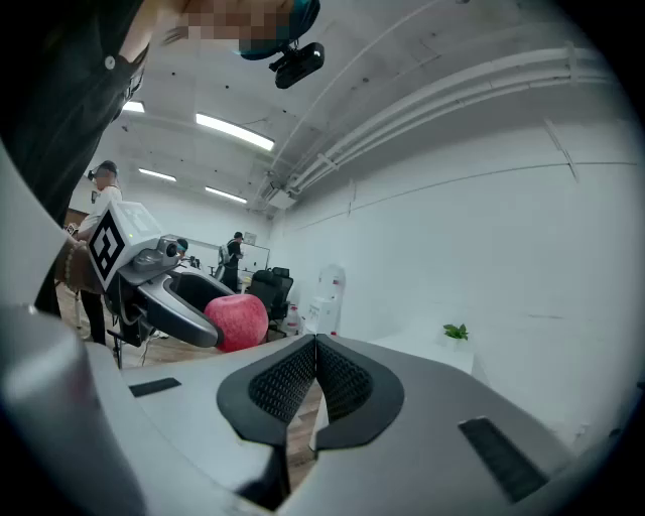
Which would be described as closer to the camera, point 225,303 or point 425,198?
point 225,303

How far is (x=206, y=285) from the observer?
0.174 m

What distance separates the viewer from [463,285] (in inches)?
35.03

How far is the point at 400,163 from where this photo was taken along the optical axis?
1568 millimetres

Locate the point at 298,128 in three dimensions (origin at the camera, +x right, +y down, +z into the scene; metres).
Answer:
(-0.405, -2.298, 2.185)

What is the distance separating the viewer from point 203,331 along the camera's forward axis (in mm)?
109

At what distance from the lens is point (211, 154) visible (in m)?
2.637

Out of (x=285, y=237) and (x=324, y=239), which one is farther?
(x=285, y=237)

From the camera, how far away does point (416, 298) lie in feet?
3.853

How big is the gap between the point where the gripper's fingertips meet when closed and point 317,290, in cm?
185.6

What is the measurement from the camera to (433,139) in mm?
1236

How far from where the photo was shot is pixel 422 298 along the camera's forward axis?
3.710 feet

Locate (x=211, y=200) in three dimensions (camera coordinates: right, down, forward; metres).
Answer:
(-3.553, -1.889, 4.084)

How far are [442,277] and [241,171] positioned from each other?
14.520 ft

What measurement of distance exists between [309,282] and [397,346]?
6.055 ft

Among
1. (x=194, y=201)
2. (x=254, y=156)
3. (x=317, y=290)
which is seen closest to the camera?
(x=317, y=290)

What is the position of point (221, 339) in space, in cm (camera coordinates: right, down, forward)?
(-9.8, 7.8, 12.2)

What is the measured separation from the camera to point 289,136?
1.769 metres

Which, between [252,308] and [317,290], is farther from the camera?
[317,290]

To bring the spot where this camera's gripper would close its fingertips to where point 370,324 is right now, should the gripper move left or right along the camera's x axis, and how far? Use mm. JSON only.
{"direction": "right", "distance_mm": 515}

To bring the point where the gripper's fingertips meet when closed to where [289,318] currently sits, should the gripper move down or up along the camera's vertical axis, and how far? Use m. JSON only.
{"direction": "down", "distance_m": 0.970}

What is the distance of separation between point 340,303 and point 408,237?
1.129m

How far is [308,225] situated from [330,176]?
107.4cm

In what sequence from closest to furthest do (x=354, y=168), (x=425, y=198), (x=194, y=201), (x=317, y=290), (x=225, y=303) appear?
(x=225, y=303), (x=425, y=198), (x=317, y=290), (x=354, y=168), (x=194, y=201)

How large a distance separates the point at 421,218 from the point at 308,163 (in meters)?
2.420

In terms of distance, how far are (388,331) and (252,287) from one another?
1746 mm

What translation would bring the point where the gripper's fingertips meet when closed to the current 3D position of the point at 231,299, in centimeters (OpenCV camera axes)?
(-9.2, -0.8, 4.4)
